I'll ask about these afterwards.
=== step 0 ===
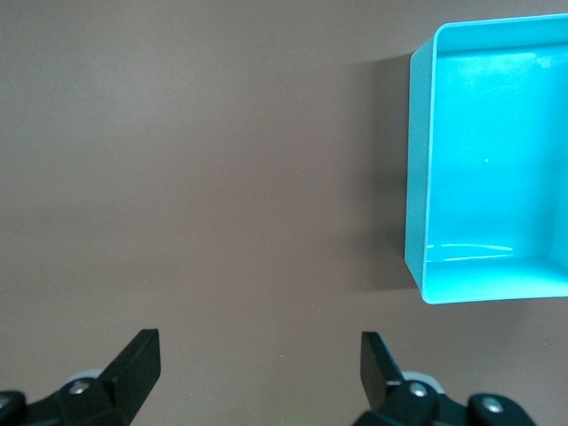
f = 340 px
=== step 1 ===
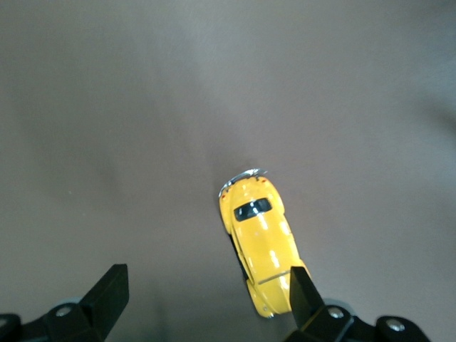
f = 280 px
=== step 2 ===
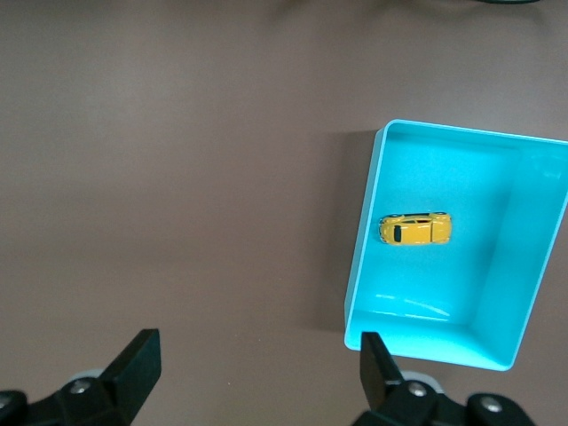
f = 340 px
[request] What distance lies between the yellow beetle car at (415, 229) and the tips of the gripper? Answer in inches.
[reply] 15.9 in
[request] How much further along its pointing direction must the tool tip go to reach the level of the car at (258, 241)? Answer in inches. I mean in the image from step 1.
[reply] 1.3 in
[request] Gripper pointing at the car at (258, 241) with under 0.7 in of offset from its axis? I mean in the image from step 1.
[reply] no
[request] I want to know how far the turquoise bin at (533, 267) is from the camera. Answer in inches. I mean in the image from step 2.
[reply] 17.9 in
